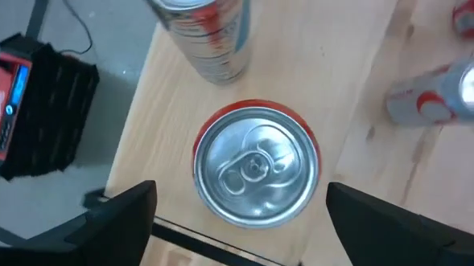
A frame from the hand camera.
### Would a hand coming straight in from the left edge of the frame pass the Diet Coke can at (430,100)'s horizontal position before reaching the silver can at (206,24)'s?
no

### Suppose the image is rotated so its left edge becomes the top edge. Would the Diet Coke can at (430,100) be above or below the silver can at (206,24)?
below

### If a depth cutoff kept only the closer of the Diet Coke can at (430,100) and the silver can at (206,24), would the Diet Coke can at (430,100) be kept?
no

